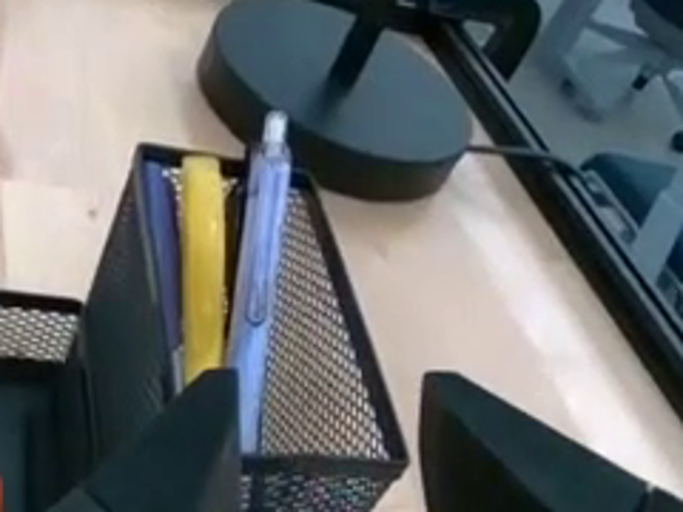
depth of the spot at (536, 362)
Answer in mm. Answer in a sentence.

In this image, the depth of the spot at (536, 362) is roughly 421 millimetres.

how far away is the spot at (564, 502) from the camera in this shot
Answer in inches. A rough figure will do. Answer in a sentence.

The depth of the spot at (564, 502) is 3 inches.

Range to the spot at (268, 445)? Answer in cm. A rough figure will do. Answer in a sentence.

The spot at (268, 445) lies at roughly 25 centimetres from the camera.

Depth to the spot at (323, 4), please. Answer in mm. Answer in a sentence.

The spot at (323, 4) appears at a camera distance of 541 millimetres.

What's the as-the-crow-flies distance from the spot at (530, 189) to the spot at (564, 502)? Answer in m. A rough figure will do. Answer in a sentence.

The distance from the spot at (530, 189) to the spot at (564, 502) is 0.47 metres.

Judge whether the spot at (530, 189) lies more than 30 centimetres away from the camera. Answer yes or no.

Yes.

